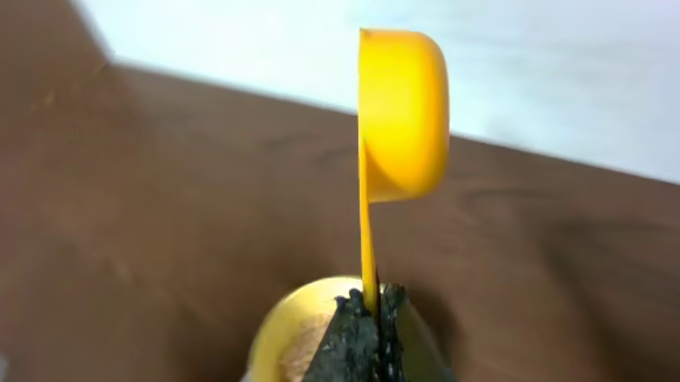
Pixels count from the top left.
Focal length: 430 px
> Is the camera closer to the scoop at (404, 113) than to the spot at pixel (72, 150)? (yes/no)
yes
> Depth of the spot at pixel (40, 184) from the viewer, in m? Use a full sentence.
The spot at pixel (40, 184) lies at roughly 0.662 metres from the camera.
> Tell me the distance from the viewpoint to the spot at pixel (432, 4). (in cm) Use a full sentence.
In camera coordinates, the spot at pixel (432, 4) has a depth of 44.8 centimetres.
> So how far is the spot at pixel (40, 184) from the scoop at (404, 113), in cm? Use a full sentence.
In the real scene, the spot at pixel (40, 184) and the scoop at (404, 113) are separated by 72.3 centimetres, point to point.
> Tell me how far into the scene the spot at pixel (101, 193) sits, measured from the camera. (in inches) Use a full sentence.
Relative to the camera, the spot at pixel (101, 193) sits at a depth of 24.4 inches.
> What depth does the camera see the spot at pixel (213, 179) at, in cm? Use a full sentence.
The spot at pixel (213, 179) lies at roughly 59.5 centimetres from the camera.
